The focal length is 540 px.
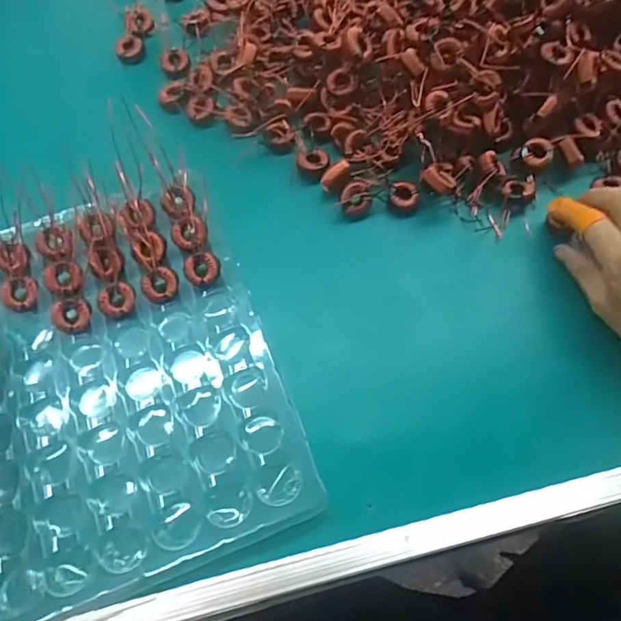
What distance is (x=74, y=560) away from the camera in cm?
33.7

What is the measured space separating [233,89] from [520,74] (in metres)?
0.245

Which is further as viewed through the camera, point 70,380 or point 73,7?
point 73,7

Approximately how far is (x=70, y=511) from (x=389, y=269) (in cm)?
28.3

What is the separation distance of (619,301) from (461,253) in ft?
0.378

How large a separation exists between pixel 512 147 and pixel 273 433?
1.041ft

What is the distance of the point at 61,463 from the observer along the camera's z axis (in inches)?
14.57

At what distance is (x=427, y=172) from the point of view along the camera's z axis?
418mm

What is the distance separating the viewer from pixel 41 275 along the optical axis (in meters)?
0.417

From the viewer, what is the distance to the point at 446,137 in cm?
44.2

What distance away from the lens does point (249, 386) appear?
381 millimetres

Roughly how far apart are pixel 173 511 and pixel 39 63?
0.490 metres

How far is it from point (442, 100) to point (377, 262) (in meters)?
0.133

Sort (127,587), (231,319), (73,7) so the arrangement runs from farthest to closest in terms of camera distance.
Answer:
(73,7)
(231,319)
(127,587)

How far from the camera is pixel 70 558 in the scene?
0.337m

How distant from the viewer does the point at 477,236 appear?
16.87 inches

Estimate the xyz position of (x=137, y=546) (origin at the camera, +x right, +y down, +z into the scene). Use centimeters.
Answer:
(-11.0, 15.0, 34.3)

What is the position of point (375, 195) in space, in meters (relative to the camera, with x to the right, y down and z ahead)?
(0.053, -0.094, 0.441)

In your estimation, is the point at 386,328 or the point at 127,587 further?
the point at 386,328

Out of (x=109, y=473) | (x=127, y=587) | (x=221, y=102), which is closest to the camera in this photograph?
(x=127, y=587)

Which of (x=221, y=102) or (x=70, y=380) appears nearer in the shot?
(x=70, y=380)

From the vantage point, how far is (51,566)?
1.091ft

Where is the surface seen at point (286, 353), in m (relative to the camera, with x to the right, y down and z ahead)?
(-0.018, 0.033, 0.414)
